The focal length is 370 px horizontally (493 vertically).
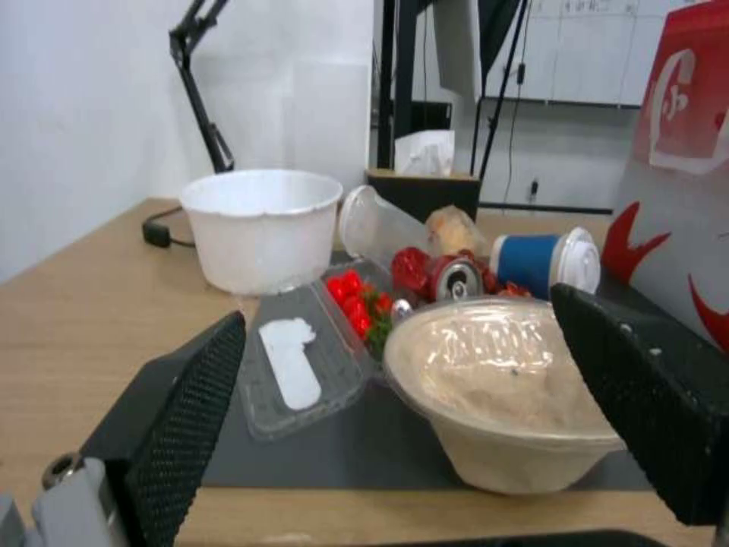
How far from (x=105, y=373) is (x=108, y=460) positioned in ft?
1.121

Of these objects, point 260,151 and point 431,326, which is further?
point 260,151

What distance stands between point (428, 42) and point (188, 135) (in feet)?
7.145

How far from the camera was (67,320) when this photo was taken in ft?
1.353

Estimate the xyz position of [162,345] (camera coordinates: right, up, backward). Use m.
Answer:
(-0.213, -0.052, -0.384)

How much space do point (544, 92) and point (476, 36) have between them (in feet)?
4.994

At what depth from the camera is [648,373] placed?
0.260ft

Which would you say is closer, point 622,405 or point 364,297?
point 622,405

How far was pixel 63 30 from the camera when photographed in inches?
27.33

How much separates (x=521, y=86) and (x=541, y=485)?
2534 mm

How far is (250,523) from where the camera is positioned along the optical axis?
233 mm

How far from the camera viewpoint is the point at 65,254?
0.556 meters

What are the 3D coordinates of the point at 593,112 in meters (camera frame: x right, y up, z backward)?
(1.734, 0.959, -2.780)

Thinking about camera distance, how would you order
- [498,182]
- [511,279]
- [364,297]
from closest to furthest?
[364,297]
[511,279]
[498,182]

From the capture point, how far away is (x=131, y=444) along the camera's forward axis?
0.068m

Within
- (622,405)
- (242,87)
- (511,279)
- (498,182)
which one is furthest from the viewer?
(498,182)

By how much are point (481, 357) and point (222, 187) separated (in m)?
0.446

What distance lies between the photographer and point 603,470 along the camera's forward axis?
0.907 feet

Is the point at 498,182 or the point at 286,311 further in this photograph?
the point at 498,182

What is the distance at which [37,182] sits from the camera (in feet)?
2.545

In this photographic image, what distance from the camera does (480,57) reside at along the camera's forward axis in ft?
3.840

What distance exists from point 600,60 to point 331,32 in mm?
2334

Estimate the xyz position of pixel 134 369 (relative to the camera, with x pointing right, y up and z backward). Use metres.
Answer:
(-0.222, -0.065, -0.350)
